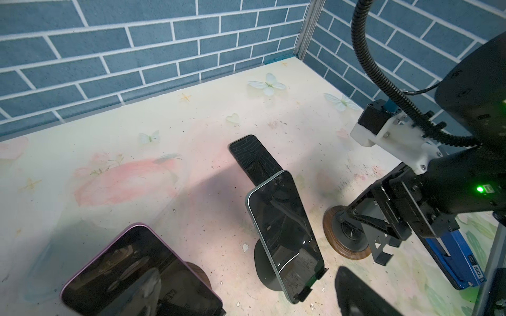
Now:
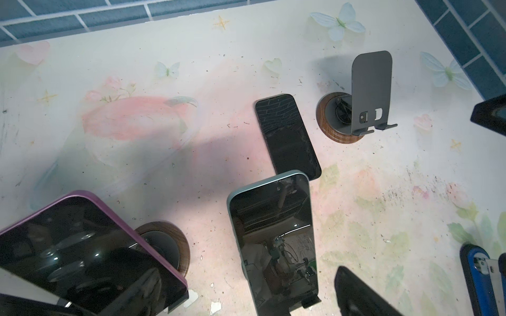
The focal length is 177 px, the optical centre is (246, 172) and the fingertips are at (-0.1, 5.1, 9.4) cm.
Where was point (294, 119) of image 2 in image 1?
[261, 150]
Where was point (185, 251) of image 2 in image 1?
[206, 281]
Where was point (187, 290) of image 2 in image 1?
[222, 308]
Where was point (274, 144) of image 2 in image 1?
[253, 170]
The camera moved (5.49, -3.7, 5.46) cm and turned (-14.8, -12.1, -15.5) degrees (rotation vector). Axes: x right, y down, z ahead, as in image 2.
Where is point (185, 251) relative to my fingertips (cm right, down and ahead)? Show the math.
Same point in image 1: (206, 281)
Lens distortion: small
Corrected for the turn = (206, 281) rotated by (14.8, 12.1, 15.5) degrees = (228, 216)
Parallax in x = 228 − 185 = 43 px
Pixels from centre = 228 − 246 = -18 px
Depth = (focal length × move right − pixels from centre × move ahead) / parallax = (177 × 5.49 − (-18) × 5.46) / 43 = (971.73 − (-98.28)) / 43 = 1070.01 / 43 = 24.9 cm
Right of the camera ≈ -8.6 cm
Down from the camera ≈ 10.3 cm
Offset = (right, down, depth) − fingertips = (-8.6, 10.3, 24.9) − (-0.1, 5.1, 9.4) = (-8.5, 5.2, 15.5) cm
Would closing now pinch that exact spot? no
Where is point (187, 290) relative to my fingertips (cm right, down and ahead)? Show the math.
Same point in image 1: (222, 308)
Lens distortion: small
Corrected for the turn = (222, 308) rotated by (14.8, 12.1, 15.5) degrees = (236, 240)
Parallax in y = 240 − 290 = -50 px
Pixels from centre = 240 − 172 = 68 px
Depth = (focal length × move down − pixels from centre × move ahead) / parallax = (177 × (-3.7) − 68 × 5.46) / (-50) = (-654.9 − 371.28) / (-50) = -1026.18 / (-50) = 20.5 cm
Right of the camera ≈ -6.8 cm
Down from the camera ≈ 12.7 cm
Offset = (right, down, depth) − fingertips = (-6.8, 12.7, 20.5) − (-0.1, 5.1, 9.4) = (-6.7, 7.6, 11.1) cm
Would closing now pinch that exact spot? no
